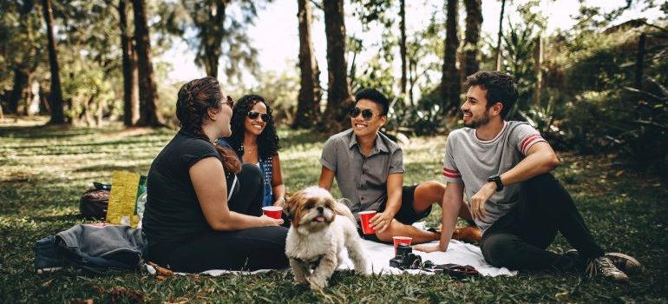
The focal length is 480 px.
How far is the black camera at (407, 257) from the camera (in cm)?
396.9
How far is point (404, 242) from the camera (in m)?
4.105
